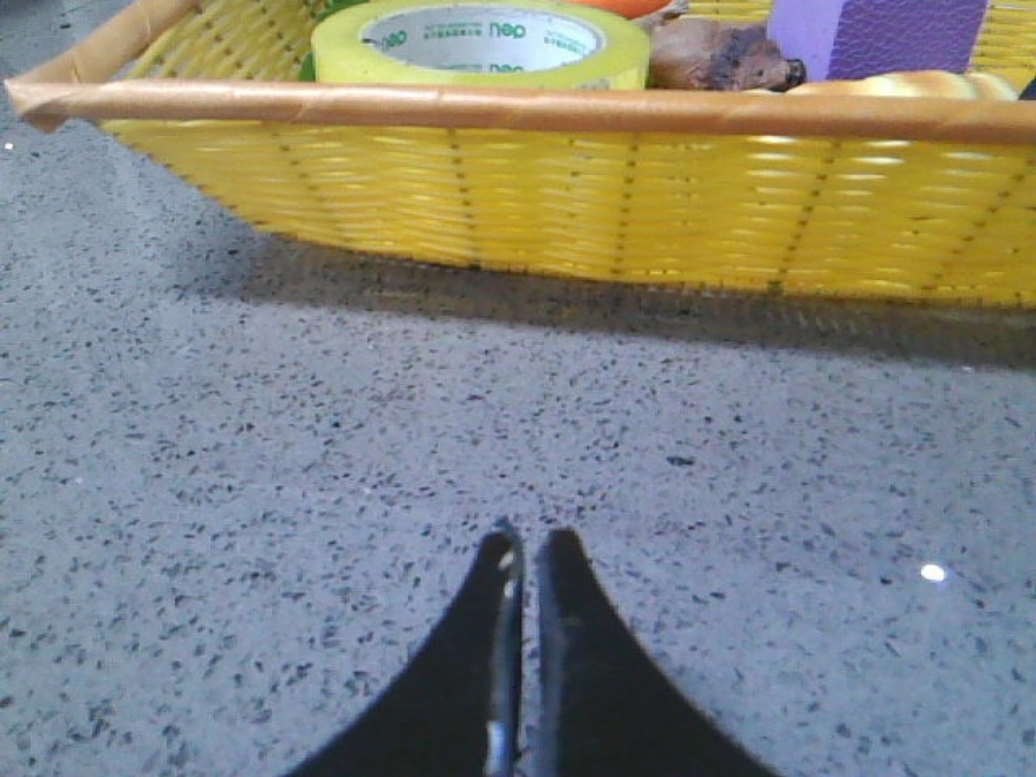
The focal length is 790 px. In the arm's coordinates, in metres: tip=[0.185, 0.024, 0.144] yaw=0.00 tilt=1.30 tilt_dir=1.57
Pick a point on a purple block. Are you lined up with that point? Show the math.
Purple block: pixel (874, 33)
Spot straight below the gripper: (533, 726)
Offset right in the image ~ 0.139 m
Offset up in the image ~ 0.245 m
Image right, in the arm's axes = (cos(yaw), sin(yaw)) = (cos(0.00), sin(0.00)) = (1.000, 0.000)
Image up, in the arm's axes = (-sin(yaw), cos(yaw)) = (0.000, 1.000)
Move = offset right * image right + offset up * image up = 0.139 * (1.000, 0.000) + 0.245 * (0.000, 1.000) = (0.139, 0.245) m
Goal = tip + move = (0.185, 0.024) + (0.139, 0.245) = (0.324, 0.269) m
Length of the move = sqrt(0.139**2 + 0.245**2) = 0.282 m
Lined up (within 0.02 m)? 0.282 >= 0.02, so no
